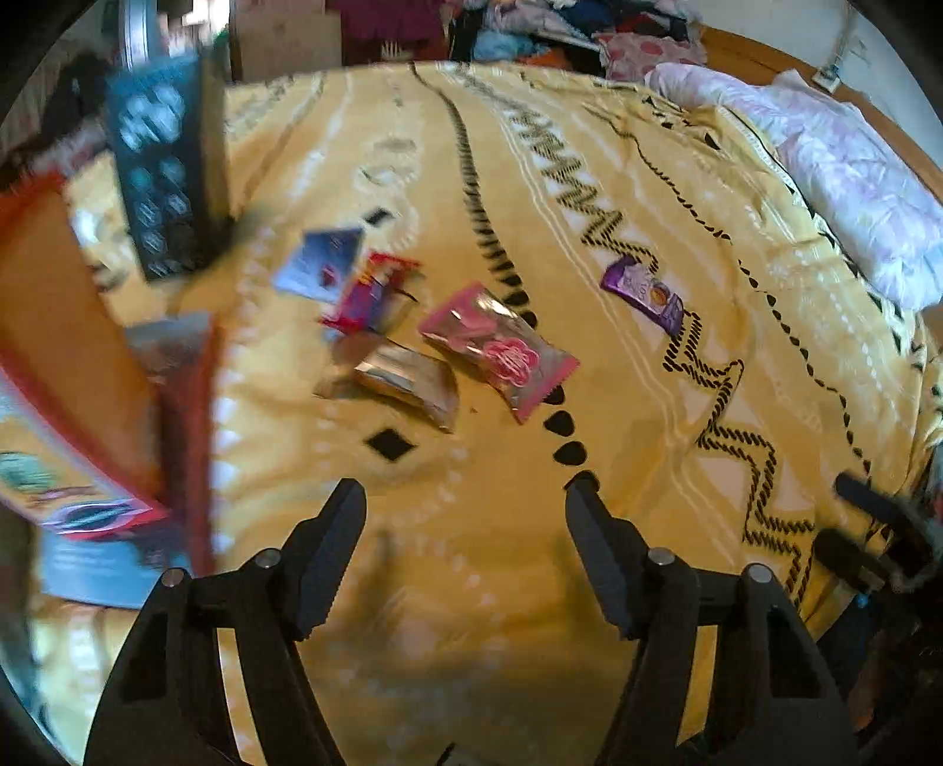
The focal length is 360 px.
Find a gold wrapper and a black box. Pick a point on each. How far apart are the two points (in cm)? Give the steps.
Gold wrapper: pixel (368, 360), depth ≈ 17.9 cm
Black box: pixel (194, 227), depth ≈ 19.3 cm
Gap across the image ≈ 19.0 cm
Depth gap = 19.3 - 17.9 = 1.4 cm
Straight-line distance = sqrt(gap across the image^2 + depth gap^2) = sqrt(19.0^2 + 1.4^2) = 19.1 cm
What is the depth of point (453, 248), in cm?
26.5
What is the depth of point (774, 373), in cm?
24.1
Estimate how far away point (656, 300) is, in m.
0.251
